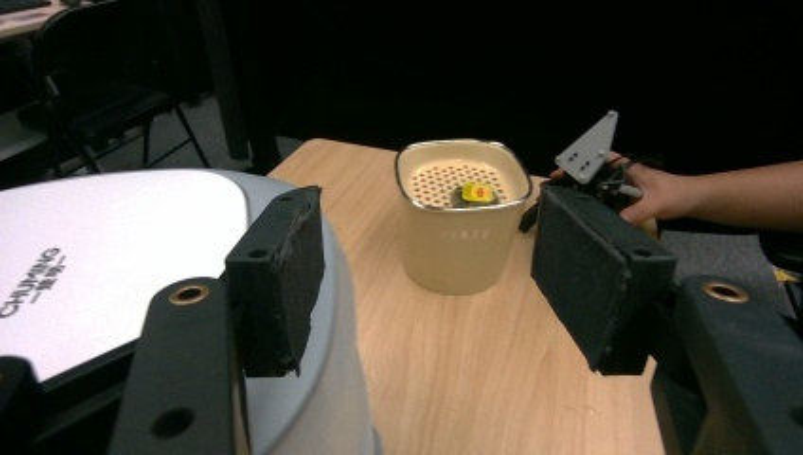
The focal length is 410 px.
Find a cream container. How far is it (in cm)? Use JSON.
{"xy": [459, 236], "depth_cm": 41.7}
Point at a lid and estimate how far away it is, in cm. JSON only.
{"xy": [97, 256], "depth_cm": 16.7}
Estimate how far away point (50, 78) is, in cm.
135.4
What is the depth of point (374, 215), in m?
0.601
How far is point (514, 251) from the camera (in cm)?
54.3
